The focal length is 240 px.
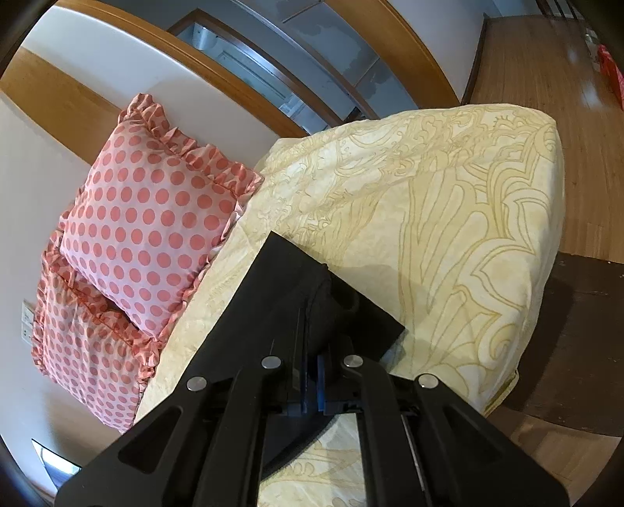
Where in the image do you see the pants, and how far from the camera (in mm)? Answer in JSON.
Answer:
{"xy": [273, 281], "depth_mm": 202}

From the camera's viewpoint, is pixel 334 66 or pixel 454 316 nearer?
pixel 454 316

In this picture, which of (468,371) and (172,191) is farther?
(172,191)

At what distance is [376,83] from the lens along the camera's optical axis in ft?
3.497

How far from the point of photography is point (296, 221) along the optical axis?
0.226 metres

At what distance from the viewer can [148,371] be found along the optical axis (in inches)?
15.55

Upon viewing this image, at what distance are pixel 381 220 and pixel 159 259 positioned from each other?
15.46 inches

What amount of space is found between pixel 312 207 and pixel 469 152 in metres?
0.144

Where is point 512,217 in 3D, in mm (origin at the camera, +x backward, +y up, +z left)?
(-85, 18, -97)

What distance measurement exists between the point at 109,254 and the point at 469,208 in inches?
21.19

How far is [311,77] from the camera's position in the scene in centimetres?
180.0

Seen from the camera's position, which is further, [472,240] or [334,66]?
[334,66]

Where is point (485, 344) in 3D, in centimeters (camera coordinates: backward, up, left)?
(-7.4, -3.7, -7.0)

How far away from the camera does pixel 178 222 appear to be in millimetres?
373

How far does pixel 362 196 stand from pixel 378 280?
7.4cm

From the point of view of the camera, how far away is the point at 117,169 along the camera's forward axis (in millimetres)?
333

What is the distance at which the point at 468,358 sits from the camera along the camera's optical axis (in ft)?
0.250

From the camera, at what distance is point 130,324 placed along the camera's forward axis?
485 mm
